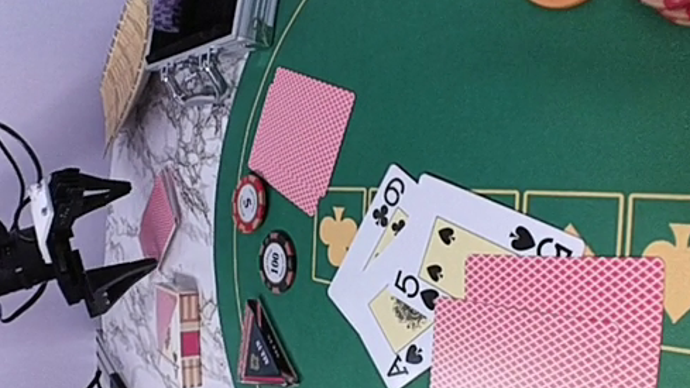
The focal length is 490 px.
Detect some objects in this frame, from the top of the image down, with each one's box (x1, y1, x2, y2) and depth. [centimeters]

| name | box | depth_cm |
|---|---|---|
| red playing card | [250, 68, 356, 216] | 30.3 |
| red playing card | [140, 171, 179, 267] | 48.6 |
| red poker chip | [233, 175, 267, 234] | 33.5 |
| white playing card | [361, 175, 584, 320] | 22.0 |
| black poker chip | [260, 230, 298, 295] | 31.3 |
| red playing card | [155, 286, 178, 351] | 42.0 |
| black triangular object | [240, 301, 299, 387] | 31.2 |

